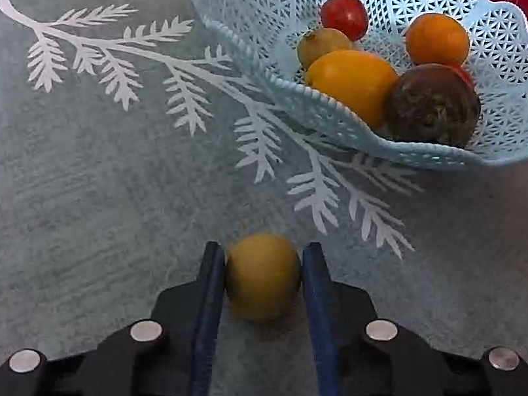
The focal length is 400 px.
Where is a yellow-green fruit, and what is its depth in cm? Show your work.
Pixel: (262, 280)
Endpoints: (263, 233), (263, 321)
Size in pixels = 321 − 233 = 88 px
Physical size ≈ 2.7 cm
Depth = focal length × physical size ÷ size in pixels = 400 × 2.7 ÷ 88 = 12.3 cm
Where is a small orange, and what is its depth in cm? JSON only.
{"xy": [436, 38], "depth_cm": 21.1}
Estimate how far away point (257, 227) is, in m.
0.146
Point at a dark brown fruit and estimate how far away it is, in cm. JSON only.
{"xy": [429, 106], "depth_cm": 14.5}
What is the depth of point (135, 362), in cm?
6.7
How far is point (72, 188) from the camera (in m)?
0.141
